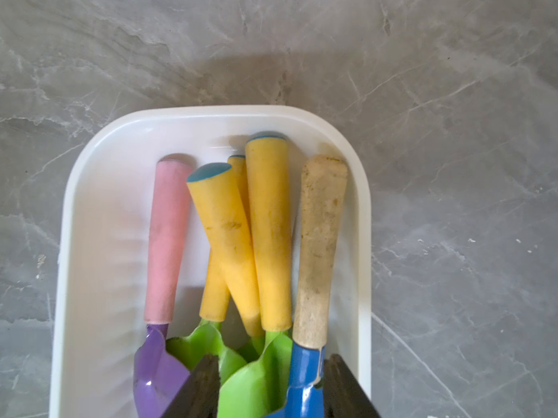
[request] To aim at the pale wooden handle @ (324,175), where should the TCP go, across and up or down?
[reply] Right by 27 millimetres, then up by 45 millimetres.
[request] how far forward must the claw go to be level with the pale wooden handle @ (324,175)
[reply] 62 millimetres.
